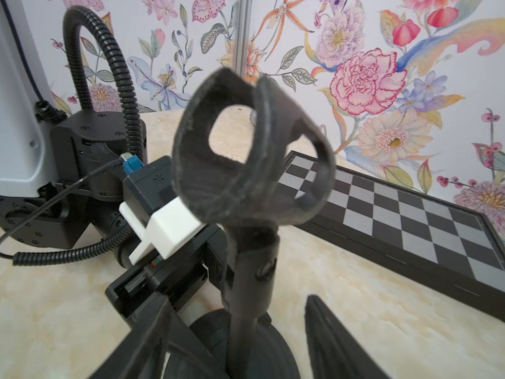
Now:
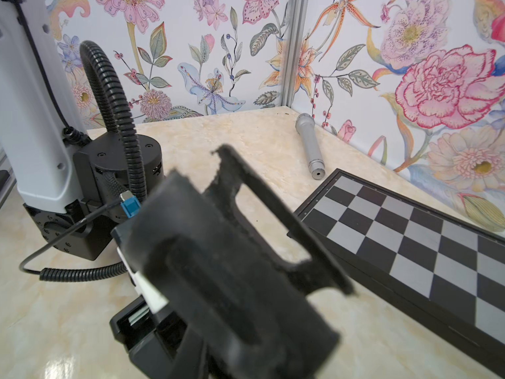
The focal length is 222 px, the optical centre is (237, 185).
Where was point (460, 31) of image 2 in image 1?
[372, 37]
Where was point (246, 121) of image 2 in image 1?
hidden
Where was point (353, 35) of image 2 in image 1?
[292, 37]
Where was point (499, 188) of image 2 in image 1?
[407, 157]
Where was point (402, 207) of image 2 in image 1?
[345, 176]
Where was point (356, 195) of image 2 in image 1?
[309, 169]
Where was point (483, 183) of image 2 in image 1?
[396, 155]
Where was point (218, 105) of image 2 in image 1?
[171, 102]
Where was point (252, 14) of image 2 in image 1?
[201, 13]
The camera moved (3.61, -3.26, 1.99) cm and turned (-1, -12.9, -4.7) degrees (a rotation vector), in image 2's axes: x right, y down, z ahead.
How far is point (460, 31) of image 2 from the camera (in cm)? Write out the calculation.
In image 1: (372, 37)
Lens distortion: small, but non-square pixels can throw off triangulation
Estimated depth ≈ 35.2 cm
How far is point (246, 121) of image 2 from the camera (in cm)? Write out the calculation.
In image 1: hidden, so can't triangulate
Estimated depth ≈ 63.2 cm
